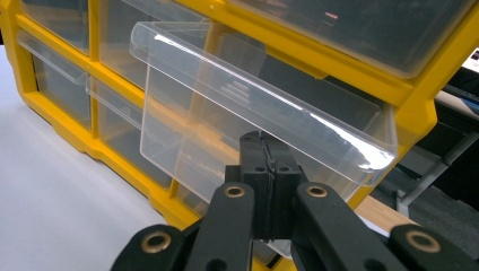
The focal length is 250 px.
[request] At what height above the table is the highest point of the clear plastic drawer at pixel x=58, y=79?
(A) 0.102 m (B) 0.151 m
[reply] A
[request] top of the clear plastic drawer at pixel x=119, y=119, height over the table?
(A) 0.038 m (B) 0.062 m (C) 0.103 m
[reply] C
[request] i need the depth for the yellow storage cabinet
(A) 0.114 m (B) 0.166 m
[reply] A
